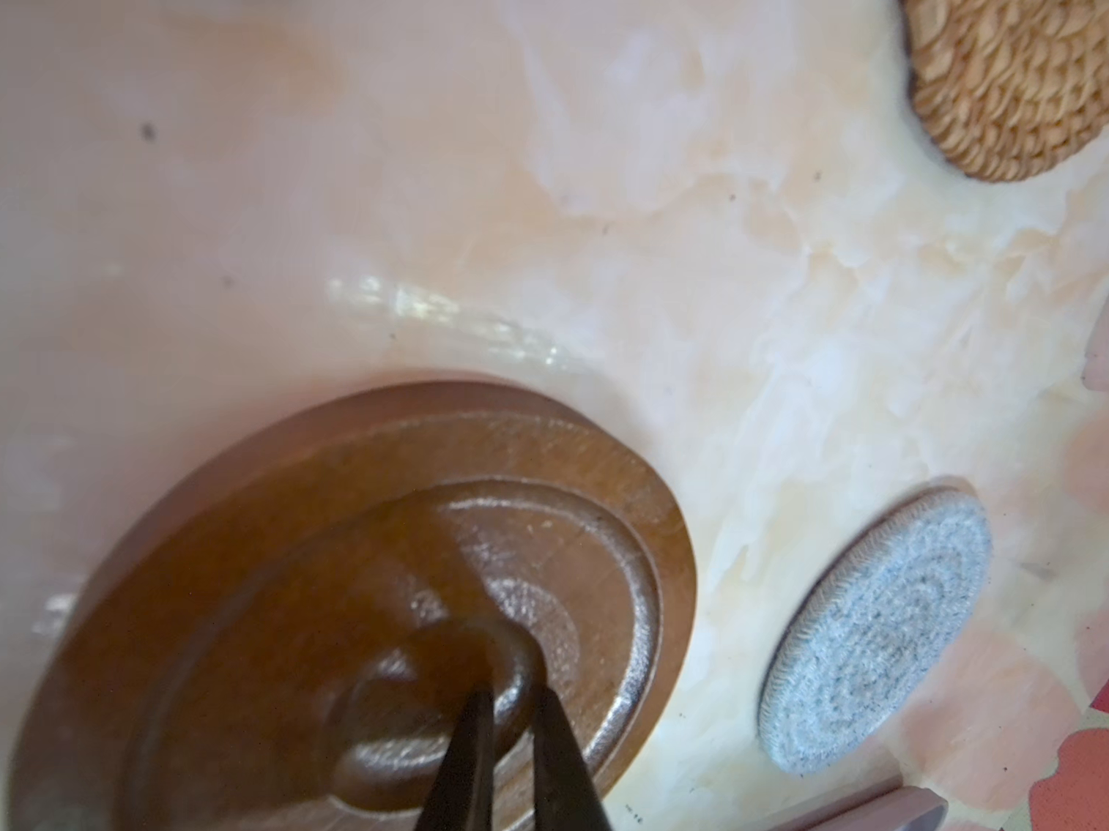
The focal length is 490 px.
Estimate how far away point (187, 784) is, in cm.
6.7
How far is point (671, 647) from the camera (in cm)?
10.3
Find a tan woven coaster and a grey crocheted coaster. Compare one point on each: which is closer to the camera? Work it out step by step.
Tan woven coaster: at (1028, 71), depth ≈ 9.4 cm
Grey crocheted coaster: at (877, 624), depth ≈ 15.7 cm
Depths: 9.4 < 15.7
Closer to the camera: tan woven coaster
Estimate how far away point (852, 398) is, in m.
0.12
